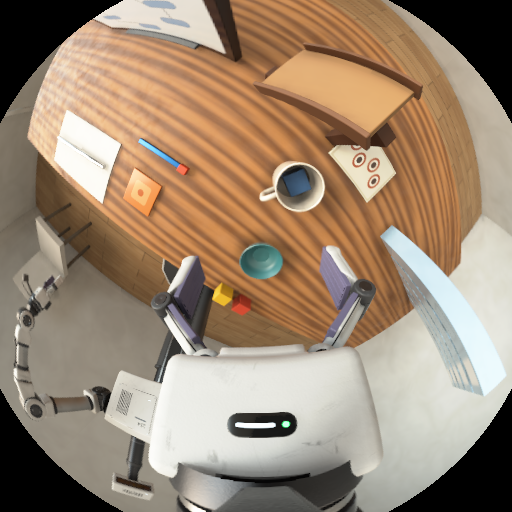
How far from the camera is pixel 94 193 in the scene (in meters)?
0.38

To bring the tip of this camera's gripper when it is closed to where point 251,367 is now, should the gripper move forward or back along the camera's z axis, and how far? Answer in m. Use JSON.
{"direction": "back", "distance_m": 0.089}

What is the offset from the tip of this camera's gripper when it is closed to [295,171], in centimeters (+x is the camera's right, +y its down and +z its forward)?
(8.0, -18.6, 19.9)

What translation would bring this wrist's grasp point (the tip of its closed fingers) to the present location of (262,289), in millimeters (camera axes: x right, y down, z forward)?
(19, 112, 464)

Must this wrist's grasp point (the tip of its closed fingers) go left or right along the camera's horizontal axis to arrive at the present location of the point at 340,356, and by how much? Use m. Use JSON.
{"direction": "right", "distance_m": 0.024}

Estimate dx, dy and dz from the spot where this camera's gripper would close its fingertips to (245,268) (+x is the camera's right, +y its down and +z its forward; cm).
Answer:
(-3.5, 3.1, 36.7)

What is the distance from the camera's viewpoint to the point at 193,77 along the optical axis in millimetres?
236

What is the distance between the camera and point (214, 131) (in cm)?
32.6

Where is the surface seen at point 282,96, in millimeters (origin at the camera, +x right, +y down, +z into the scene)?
(36, -218, 164)

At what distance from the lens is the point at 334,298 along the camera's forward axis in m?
0.11

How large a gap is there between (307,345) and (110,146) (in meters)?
2.84

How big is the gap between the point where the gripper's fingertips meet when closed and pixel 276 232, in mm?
351

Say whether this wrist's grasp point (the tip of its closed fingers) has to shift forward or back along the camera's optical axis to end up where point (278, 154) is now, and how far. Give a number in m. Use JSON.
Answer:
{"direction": "forward", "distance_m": 0.222}

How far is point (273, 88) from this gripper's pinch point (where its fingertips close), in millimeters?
238

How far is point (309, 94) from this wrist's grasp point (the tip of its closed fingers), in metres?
0.23

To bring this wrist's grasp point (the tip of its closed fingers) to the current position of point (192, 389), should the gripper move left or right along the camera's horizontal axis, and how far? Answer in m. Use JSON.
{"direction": "left", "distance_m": 0.024}

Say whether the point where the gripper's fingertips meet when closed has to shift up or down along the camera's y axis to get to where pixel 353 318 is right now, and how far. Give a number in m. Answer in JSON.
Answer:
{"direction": "down", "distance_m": 0.028}

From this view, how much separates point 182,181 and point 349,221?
0.47m

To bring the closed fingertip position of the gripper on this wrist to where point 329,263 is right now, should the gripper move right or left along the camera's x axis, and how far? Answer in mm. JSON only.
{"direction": "right", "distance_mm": 47}

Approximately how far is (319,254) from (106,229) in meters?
1.84
